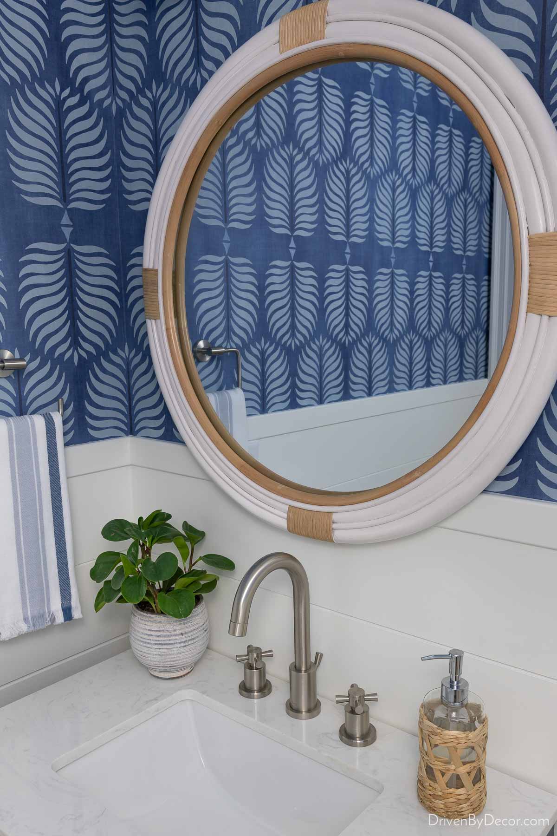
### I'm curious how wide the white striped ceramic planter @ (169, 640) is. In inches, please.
4 in

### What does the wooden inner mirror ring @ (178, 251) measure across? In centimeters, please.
59 cm

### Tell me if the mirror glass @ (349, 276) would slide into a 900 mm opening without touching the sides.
yes

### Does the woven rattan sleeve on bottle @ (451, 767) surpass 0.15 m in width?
no

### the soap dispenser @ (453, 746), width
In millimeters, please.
72 mm

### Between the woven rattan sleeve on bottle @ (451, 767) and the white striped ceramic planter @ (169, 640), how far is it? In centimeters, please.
45 cm

